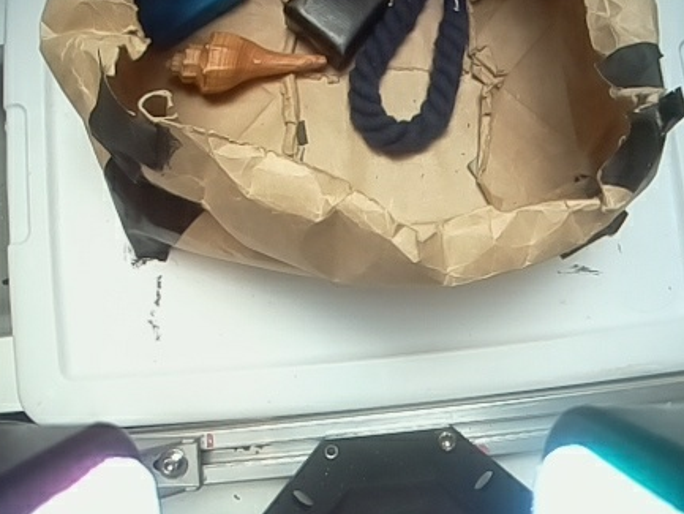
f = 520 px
* **sensor-to-white plastic lid located at (372,336) distance (centimetres):** 30.7
* **the spot at pixel (13,71) distance from lens (centimetres):** 32.6
* **the spot at pixel (645,385) observed depth (centimetres):** 30.9
* **depth to the spot at pixel (504,149) (centimetres):** 31.4
* **depth of the spot at pixel (209,116) (centimetres):** 31.2
